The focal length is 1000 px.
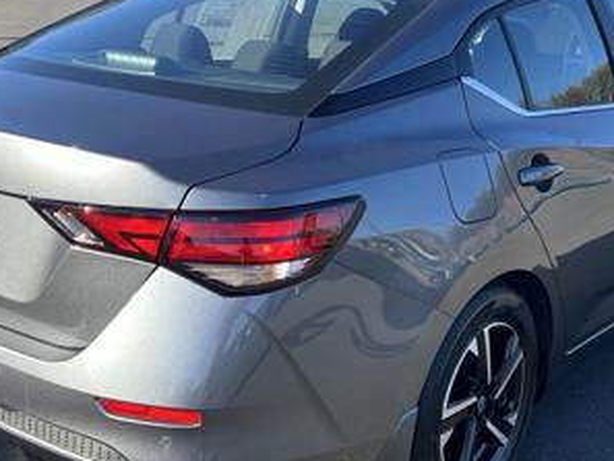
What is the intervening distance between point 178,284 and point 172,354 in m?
0.15

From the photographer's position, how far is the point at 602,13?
12.2 ft

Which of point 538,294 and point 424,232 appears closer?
point 424,232

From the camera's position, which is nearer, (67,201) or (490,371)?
(67,201)

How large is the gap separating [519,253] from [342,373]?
0.79m

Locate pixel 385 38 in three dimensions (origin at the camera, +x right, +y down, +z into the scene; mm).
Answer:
(224, -547, 2845)

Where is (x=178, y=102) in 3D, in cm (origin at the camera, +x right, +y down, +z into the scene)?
(-33, -33, 260)

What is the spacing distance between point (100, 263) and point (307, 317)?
0.48 meters

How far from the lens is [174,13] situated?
3.35m

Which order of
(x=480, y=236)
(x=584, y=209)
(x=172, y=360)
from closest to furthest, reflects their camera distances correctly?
(x=172, y=360) → (x=480, y=236) → (x=584, y=209)

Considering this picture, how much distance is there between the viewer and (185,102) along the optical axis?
102 inches

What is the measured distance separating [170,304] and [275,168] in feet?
1.28

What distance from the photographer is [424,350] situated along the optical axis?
2562mm

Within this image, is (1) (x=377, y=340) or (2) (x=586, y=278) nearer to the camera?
(1) (x=377, y=340)

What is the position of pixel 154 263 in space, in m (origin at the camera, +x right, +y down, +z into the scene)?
(-0.33, 0.07, 2.19)

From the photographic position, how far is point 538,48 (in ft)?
10.9

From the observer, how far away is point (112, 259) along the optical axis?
7.31 feet

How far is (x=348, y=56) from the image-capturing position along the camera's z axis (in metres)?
2.78

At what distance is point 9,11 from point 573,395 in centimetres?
1714

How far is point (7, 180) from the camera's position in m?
2.35

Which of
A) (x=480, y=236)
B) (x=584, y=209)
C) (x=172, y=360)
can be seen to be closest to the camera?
(x=172, y=360)

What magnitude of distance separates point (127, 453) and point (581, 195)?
1727 mm

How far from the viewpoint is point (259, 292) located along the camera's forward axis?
7.17ft
